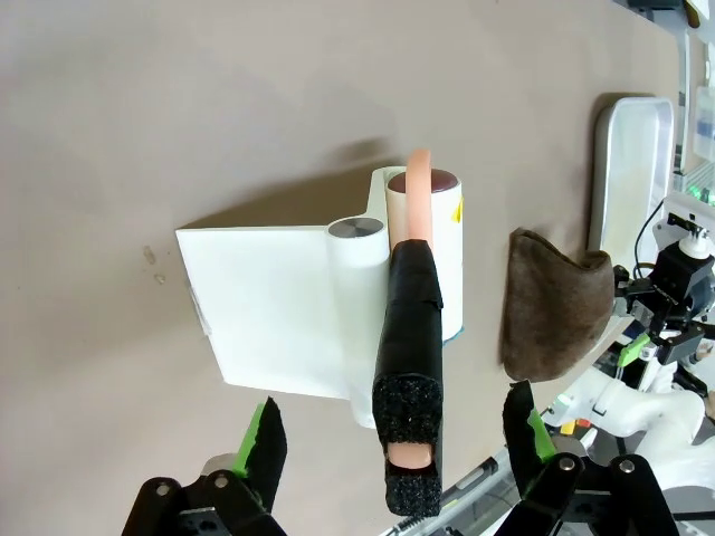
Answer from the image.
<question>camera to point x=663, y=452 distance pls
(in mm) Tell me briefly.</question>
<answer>Looking through the camera, point x=663, y=452 is about 586 mm away.</answer>
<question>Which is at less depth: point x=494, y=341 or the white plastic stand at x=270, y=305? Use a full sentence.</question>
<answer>Of the white plastic stand at x=270, y=305 and point x=494, y=341, the one nearer the lens is the white plastic stand at x=270, y=305.</answer>
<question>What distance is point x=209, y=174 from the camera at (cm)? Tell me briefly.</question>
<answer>In camera coordinates, point x=209, y=174 has a depth of 19.6 cm.</answer>
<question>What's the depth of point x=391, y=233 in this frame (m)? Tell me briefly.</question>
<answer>Looking through the camera, point x=391, y=233 is about 0.191 m away.</answer>
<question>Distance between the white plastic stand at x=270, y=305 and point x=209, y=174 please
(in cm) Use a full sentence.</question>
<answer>The distance from the white plastic stand at x=270, y=305 to point x=209, y=174 is 7.4 cm.</answer>
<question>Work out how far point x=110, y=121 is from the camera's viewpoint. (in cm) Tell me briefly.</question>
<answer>Point x=110, y=121 sits 15.8 cm from the camera.</answer>
